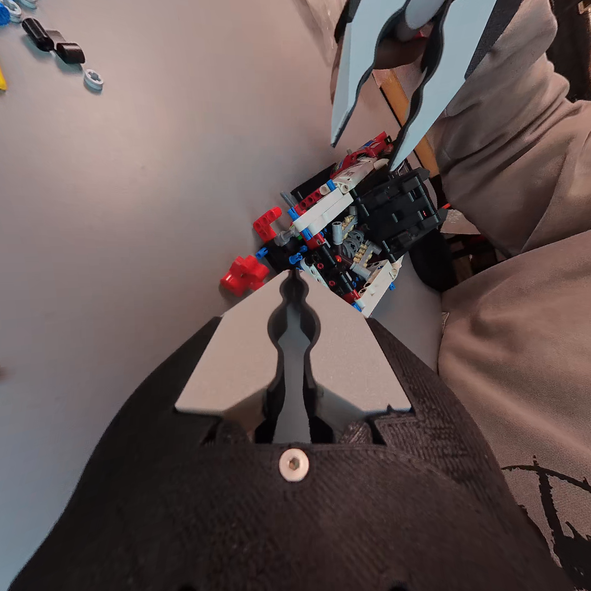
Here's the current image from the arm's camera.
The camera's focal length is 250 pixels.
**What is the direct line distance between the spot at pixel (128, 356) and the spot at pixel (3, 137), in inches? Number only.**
3.9

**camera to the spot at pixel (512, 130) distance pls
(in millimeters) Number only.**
298

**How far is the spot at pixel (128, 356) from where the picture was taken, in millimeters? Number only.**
108

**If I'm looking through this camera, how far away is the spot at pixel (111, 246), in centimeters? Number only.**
11.5

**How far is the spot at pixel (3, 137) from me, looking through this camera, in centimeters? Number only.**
9.9

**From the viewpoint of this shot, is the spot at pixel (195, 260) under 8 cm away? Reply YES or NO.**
NO

